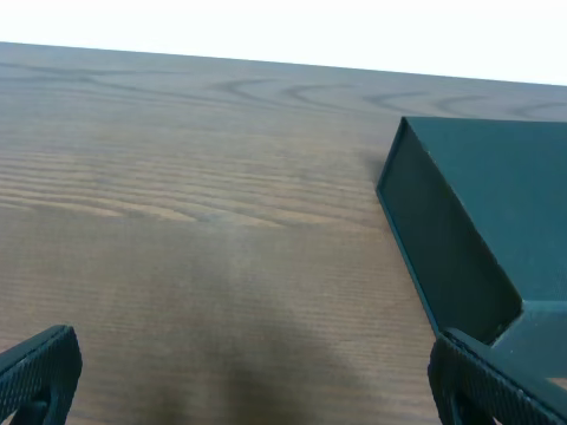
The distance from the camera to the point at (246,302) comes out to 10.5 inches.
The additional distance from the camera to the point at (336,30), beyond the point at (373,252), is 9.8 inches.
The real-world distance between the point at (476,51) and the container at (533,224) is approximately 18.3 inches.
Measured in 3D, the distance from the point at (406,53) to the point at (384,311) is 18.1 inches.
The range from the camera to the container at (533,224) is 9.4 inches.
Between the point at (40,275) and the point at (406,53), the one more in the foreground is the point at (40,275).
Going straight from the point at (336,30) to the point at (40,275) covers 19.8 inches.
